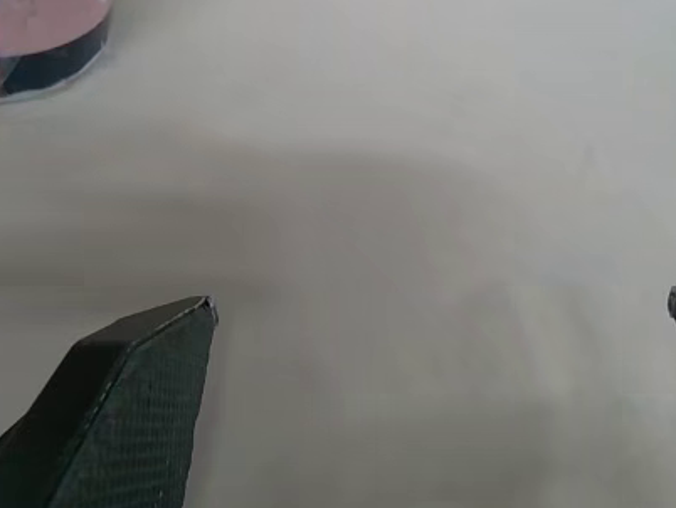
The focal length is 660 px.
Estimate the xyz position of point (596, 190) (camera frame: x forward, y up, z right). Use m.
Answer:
(0.176, 0.017, 0.071)

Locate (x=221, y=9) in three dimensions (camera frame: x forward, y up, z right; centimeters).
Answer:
(16.4, 5.9, -2.8)

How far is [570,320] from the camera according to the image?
14.3 centimetres

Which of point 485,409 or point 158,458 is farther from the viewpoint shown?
point 485,409

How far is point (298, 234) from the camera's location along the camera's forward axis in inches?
5.14

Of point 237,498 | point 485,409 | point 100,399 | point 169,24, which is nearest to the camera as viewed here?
point 100,399

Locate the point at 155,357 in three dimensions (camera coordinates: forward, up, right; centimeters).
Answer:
(8.1, -1.2, -2.2)

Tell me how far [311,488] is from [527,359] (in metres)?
0.055

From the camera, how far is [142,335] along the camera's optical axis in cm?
8.0

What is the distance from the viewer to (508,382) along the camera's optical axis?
128 millimetres

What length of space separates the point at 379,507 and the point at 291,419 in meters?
0.019

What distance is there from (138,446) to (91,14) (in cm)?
9.3

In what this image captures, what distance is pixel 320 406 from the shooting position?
4.33 inches

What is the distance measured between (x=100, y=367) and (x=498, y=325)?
8.5 centimetres

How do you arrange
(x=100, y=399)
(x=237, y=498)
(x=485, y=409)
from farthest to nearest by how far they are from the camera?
(x=485, y=409) → (x=237, y=498) → (x=100, y=399)

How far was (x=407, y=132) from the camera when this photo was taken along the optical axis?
0.161 metres

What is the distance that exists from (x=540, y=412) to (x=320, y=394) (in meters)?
0.045

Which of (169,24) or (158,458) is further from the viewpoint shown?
(169,24)

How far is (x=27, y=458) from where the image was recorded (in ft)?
0.210

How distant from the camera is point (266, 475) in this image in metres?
0.099

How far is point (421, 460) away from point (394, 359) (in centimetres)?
1.9

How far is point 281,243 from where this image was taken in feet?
0.421

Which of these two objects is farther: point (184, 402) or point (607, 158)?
point (607, 158)
